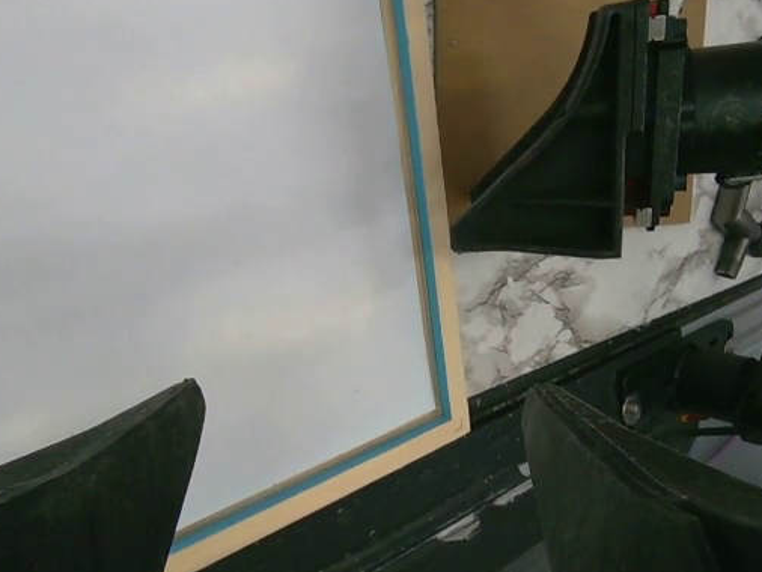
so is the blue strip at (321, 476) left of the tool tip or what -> yes
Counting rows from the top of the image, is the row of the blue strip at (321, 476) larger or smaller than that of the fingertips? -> larger
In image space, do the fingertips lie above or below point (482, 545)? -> above
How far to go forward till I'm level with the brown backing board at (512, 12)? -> 12.2 inches
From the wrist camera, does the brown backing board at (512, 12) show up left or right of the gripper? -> right
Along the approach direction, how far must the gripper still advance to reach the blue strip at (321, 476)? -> 2.5 inches
